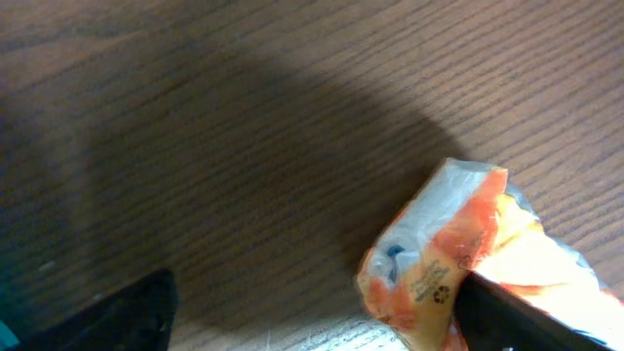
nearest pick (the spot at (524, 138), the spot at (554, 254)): spot at (554, 254)
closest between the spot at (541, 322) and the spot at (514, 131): spot at (541, 322)
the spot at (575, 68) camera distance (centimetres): 11.3
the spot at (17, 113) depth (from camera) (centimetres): 9.5
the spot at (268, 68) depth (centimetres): 10.2
